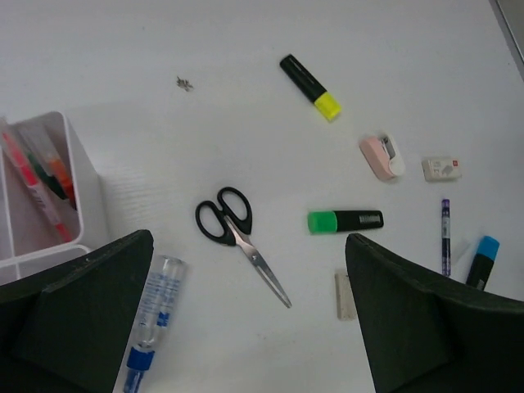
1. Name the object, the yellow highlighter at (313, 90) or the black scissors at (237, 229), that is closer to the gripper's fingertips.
The black scissors.
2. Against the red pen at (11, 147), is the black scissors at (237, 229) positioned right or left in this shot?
Right.
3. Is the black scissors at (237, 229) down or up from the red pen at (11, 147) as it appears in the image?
Down.
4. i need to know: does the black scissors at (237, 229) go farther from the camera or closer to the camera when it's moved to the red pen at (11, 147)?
Closer.
